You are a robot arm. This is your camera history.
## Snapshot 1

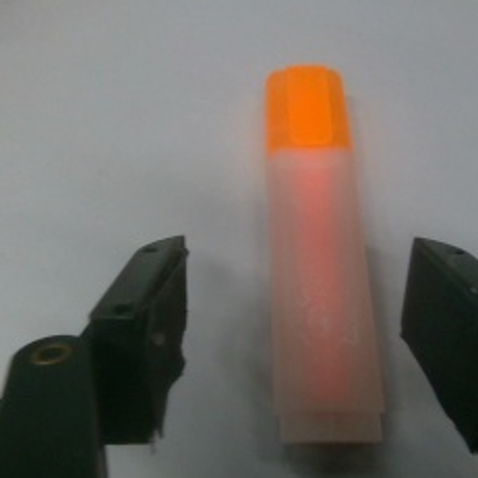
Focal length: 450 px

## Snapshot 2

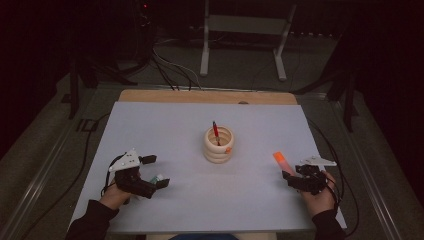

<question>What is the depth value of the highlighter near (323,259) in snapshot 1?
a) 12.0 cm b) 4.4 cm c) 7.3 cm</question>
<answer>a) 12.0 cm</answer>
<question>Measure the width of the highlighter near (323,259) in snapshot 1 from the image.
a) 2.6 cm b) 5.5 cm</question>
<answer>a) 2.6 cm</answer>
